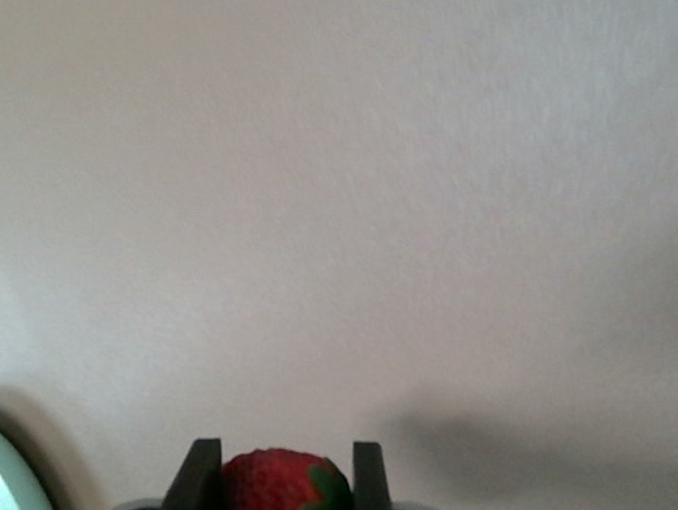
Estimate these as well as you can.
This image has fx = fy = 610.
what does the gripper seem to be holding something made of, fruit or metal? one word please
fruit
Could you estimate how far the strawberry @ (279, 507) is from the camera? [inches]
5.4 inches
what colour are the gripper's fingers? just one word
black
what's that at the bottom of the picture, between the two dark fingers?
a strawberry
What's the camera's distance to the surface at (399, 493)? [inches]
8.2 inches
